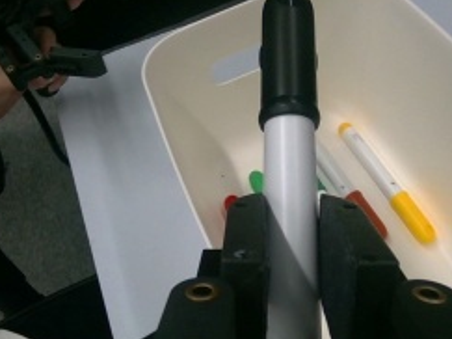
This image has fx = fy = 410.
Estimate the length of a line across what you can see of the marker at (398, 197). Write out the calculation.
True size ≈ 13.2 cm
Endpoints: (342, 124), (431, 241)
Size in pixels = √((431 − 342)² + (241 − 124)²) = 147 px
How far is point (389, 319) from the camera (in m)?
0.071
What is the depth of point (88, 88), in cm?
47.0
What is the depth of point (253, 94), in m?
0.350
